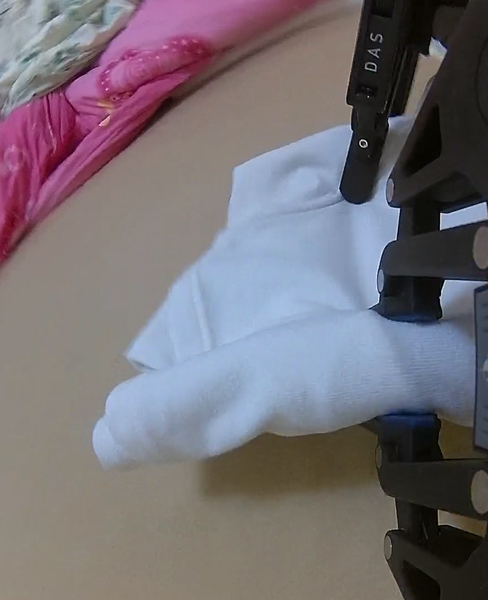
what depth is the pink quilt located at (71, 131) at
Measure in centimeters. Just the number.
96.7
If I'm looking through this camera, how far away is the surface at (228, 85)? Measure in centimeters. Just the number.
74.8
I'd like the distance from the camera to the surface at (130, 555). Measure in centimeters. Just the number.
20.7
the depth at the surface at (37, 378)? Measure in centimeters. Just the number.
42.2
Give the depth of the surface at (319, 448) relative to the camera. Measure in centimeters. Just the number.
18.8
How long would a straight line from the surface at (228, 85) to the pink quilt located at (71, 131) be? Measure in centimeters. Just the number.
46.2
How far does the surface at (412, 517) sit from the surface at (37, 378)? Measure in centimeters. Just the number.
43.3
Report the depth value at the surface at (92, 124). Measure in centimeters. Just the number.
97.2
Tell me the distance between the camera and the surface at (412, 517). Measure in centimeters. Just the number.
8.4
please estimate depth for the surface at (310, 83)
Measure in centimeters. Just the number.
51.7
